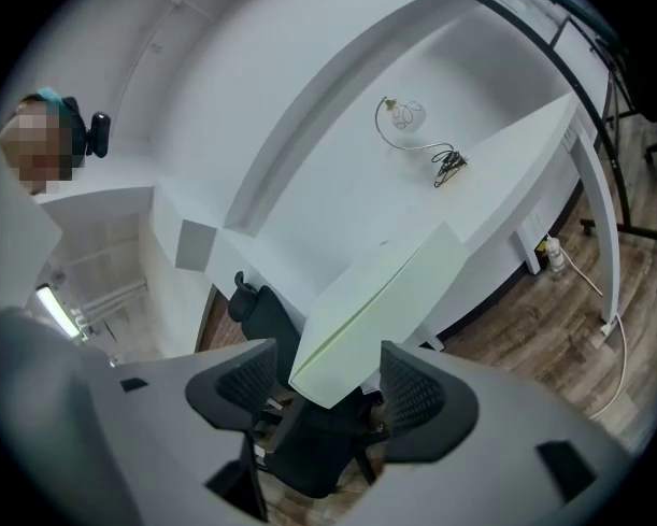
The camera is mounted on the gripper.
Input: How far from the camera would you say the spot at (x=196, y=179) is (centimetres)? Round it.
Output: 83 cm
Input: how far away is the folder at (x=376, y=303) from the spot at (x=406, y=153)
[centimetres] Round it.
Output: 79 cm
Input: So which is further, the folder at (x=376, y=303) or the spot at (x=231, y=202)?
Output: the spot at (x=231, y=202)
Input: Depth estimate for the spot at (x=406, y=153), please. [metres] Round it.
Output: 0.62 m
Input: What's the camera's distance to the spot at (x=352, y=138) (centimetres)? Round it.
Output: 67 cm
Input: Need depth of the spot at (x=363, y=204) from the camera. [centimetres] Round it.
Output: 76 cm
